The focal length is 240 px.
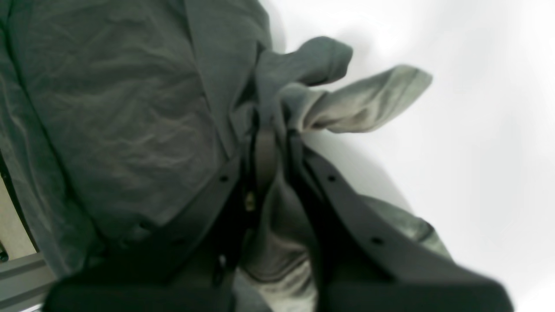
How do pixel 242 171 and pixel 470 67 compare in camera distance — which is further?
pixel 470 67

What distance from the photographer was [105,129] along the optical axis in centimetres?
18.3

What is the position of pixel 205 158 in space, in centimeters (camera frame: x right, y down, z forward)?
(-5.2, 0.1, 16.9)

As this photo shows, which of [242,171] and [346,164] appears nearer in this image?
[242,171]

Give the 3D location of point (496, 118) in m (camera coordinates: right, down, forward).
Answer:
(0.149, -0.026, 0.160)

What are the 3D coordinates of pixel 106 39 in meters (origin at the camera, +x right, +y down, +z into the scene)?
(-0.135, -0.092, 0.185)

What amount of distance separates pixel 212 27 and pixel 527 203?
246 mm

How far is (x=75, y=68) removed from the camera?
0.189 meters

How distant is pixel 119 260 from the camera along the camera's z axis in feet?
0.166

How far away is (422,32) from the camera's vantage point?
168mm

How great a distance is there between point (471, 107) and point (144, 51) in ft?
0.788

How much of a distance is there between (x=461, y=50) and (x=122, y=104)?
0.817ft

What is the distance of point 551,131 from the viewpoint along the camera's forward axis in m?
0.153

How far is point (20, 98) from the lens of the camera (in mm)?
217

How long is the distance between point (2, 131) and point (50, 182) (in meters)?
0.073

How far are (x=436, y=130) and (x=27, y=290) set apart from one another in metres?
0.402

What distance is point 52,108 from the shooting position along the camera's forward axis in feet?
0.673

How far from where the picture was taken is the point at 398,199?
17.8 cm

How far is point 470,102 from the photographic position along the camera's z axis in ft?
0.537

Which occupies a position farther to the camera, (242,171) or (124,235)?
(124,235)
